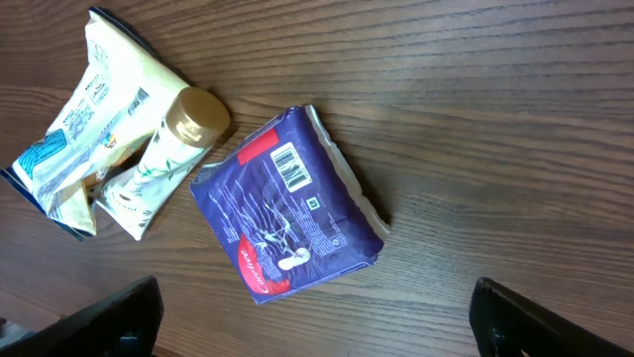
> how much sideways and how much vertical for the gripper to target the packet located at (129, 88)
A rough figure will do.
Left: 17 cm, up: 2 cm.
> Do you know how far the fingertips are from the purple pack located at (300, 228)? A rough figure will do.
14 cm.
> Along the gripper's forward direction, how far do the fingertips have left to the packet located at (129, 88)? A rough figure will do.
23 cm.
